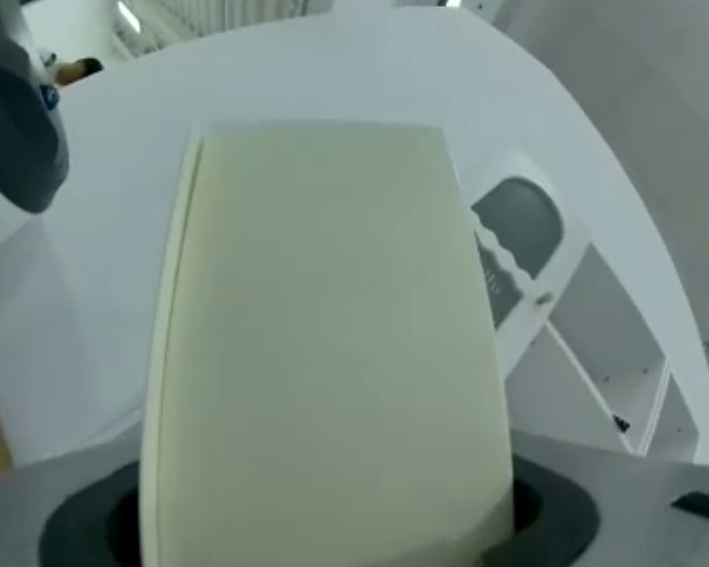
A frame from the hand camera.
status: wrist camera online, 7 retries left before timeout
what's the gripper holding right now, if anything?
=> a flat rectangular block
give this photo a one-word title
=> grasp
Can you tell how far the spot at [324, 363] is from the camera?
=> roughly 3.0 in
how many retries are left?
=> 7 retries
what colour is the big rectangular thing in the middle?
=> pale cream
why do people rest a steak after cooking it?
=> resting lets the juices settle back into the meat so less runs out when you cut it.
